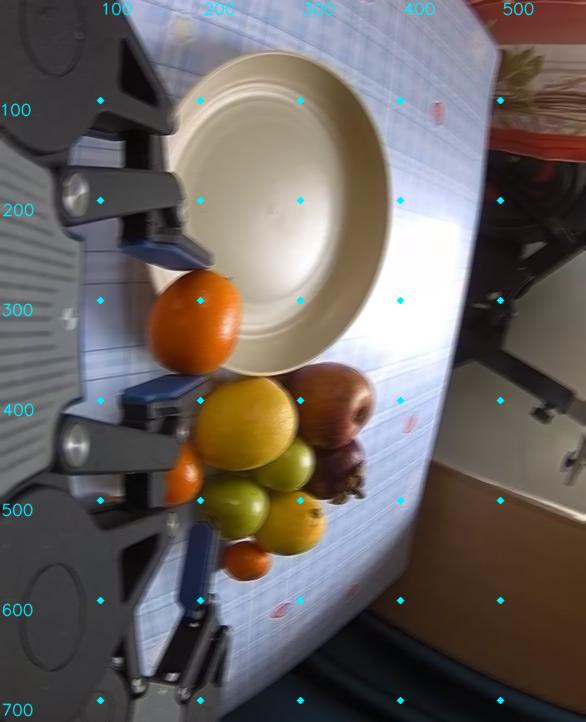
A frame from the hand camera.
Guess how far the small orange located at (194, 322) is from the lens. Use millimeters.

142

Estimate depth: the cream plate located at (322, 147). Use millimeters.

268

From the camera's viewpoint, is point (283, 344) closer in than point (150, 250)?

no

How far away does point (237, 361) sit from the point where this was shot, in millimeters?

253

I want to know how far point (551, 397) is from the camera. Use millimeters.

904

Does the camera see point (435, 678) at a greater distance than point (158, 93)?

yes

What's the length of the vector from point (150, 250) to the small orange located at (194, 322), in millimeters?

41

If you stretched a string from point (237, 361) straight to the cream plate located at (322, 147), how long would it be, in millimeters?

157

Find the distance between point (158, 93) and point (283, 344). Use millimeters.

215

